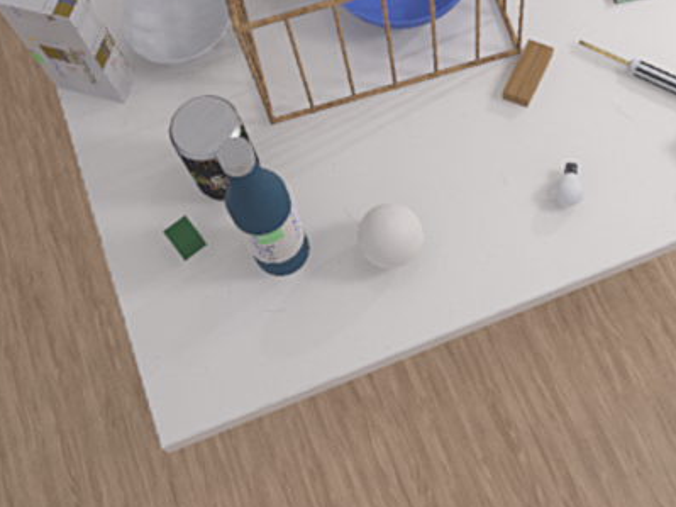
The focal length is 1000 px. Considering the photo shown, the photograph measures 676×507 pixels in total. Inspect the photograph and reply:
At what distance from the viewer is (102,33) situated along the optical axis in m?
1.06

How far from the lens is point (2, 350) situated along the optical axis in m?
1.96

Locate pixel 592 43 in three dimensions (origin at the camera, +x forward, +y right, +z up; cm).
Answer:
(110.7, 28.5, 23.6)

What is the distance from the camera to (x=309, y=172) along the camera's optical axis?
43.06 inches

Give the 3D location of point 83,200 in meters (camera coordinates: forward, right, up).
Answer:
(2.051, -0.521, 0.108)

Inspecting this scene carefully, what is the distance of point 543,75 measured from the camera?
109.7 cm

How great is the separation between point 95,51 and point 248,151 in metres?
0.31

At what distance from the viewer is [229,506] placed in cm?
179.1

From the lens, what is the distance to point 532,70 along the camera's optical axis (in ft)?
3.56

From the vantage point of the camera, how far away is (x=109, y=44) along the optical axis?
3.559 feet

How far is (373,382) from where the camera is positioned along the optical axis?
1.84 meters

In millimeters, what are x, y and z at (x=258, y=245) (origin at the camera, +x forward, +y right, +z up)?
(972, -78, 8)

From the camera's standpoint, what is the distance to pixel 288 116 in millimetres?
1113
